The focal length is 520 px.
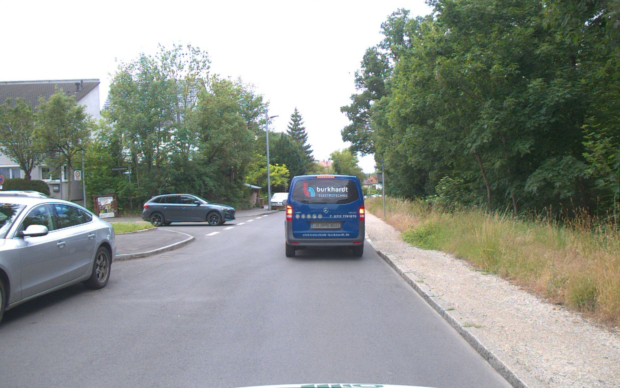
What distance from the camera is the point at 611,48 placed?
942cm

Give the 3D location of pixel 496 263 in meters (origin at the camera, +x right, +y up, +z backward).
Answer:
(3.29, -1.25, -9.45)

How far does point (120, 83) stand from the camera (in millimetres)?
32566

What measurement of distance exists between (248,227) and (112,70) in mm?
16761

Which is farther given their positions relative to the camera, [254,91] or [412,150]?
[254,91]

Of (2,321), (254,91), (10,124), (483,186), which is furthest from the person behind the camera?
(254,91)

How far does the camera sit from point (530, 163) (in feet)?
69.7

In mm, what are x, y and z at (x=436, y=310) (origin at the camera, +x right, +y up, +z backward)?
(1529, -1439, -6584)

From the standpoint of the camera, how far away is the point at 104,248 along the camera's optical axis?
8.21 metres

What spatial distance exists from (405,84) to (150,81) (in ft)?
55.8

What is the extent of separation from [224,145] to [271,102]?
26.6ft

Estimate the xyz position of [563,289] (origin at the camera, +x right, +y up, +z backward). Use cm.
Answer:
(318, -120, -667)

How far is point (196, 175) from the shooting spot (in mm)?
35486

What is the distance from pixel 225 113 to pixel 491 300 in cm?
3676

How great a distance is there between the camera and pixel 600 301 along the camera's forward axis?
5.93 m

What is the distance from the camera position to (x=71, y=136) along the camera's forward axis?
21265 mm

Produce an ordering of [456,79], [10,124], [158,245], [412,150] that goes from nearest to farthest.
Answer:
[158,245] < [456,79] < [412,150] < [10,124]

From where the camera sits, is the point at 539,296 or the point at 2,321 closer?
the point at 2,321

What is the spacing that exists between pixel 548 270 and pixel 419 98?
14512mm

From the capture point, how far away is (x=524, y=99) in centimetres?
1733

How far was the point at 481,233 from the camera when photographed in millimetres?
11768

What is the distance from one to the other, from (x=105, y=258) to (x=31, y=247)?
2.09 m

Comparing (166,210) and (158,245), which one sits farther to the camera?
(166,210)
